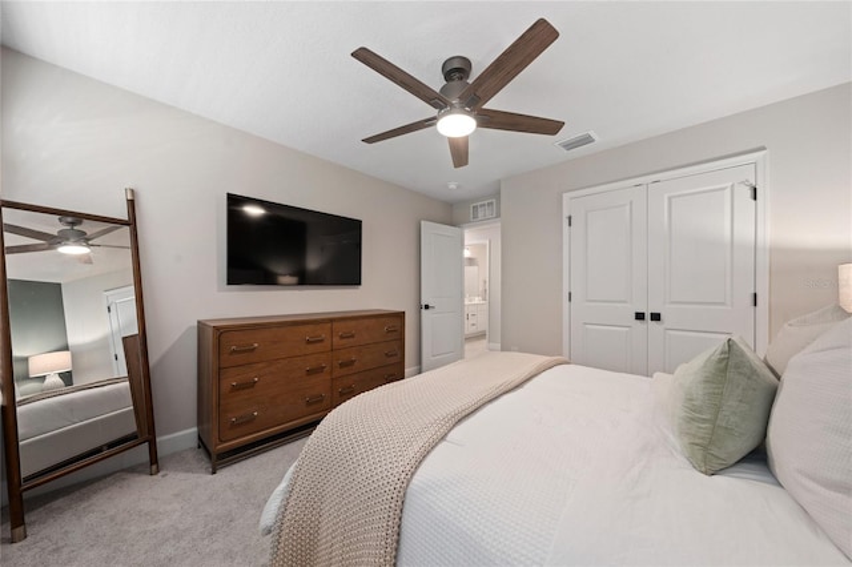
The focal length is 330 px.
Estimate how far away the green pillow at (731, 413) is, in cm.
90.7
